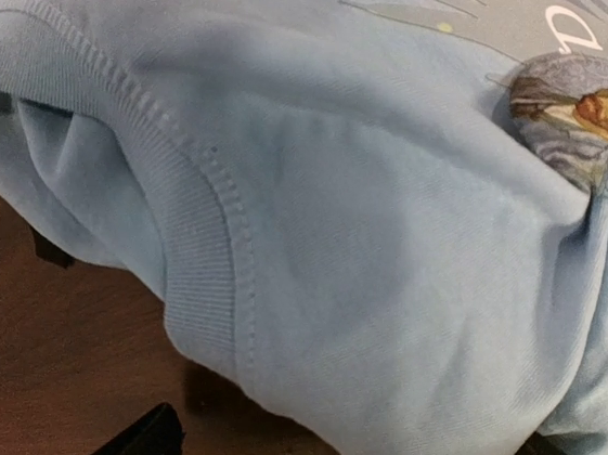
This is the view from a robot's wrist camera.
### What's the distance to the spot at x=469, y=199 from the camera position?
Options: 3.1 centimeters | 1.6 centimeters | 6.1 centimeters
6.1 centimeters

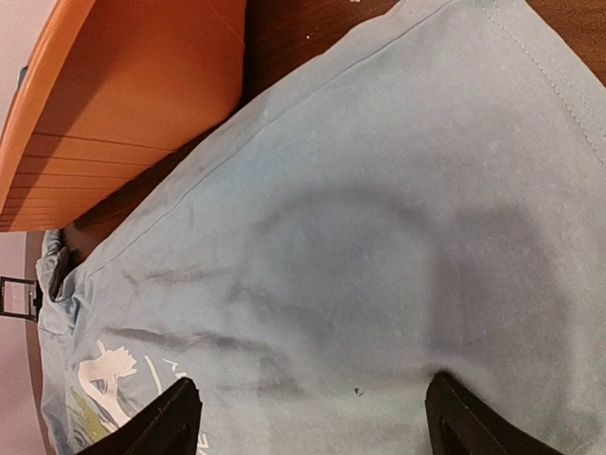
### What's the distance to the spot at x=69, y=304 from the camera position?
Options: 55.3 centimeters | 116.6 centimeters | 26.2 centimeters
26.2 centimeters

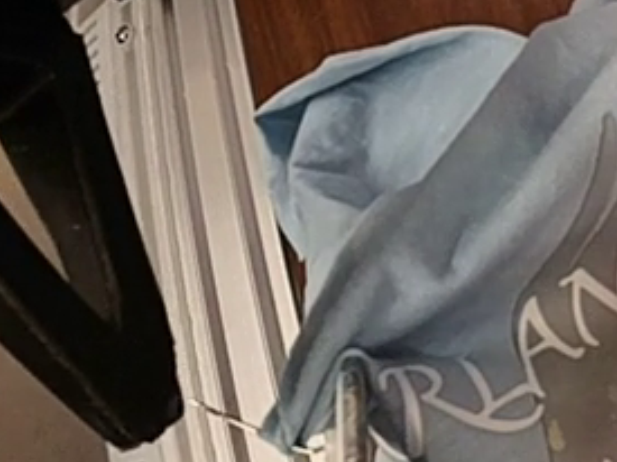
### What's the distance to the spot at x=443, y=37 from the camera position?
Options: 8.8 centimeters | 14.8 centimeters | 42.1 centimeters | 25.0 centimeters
25.0 centimeters

